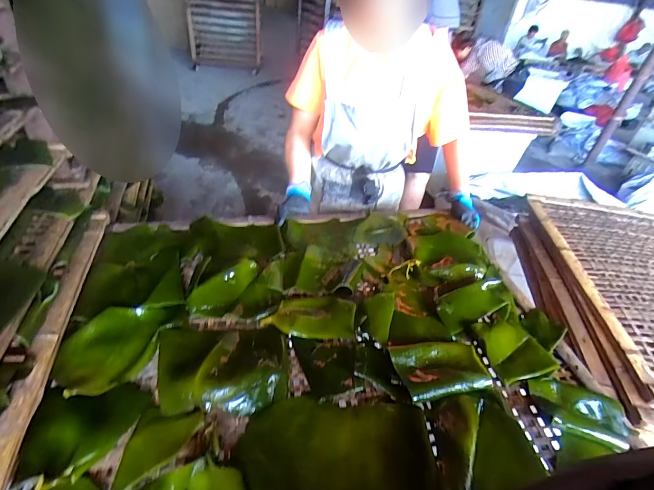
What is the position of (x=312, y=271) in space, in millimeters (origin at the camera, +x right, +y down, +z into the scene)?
(-34, 64, 842)

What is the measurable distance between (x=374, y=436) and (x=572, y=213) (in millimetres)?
1173

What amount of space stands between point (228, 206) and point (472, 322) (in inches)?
92.72

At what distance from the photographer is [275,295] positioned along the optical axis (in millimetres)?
736

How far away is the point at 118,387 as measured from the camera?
54.2cm

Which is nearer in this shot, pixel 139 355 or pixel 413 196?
pixel 139 355

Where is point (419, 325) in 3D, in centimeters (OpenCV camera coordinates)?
(19.0, 16.5, 70.7)

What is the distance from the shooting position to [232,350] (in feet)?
1.967

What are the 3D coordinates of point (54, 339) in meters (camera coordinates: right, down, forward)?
(-0.453, 0.157, 0.574)

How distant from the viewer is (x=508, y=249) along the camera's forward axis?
1377mm

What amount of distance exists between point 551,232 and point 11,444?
1.378 m

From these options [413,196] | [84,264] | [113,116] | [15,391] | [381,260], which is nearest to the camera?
[15,391]

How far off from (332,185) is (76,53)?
92.4cm

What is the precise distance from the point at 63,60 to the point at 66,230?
2.593 ft

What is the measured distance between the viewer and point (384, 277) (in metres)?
0.798

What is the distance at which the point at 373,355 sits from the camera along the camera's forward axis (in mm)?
643

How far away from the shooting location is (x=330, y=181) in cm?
110.9

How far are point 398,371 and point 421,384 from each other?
0.043m

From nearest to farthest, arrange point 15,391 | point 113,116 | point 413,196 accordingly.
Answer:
point 15,391 → point 113,116 → point 413,196

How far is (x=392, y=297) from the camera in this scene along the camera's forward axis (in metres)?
0.734

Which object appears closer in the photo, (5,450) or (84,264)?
(5,450)

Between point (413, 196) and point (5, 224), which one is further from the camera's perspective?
point (413, 196)

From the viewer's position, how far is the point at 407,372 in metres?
0.606
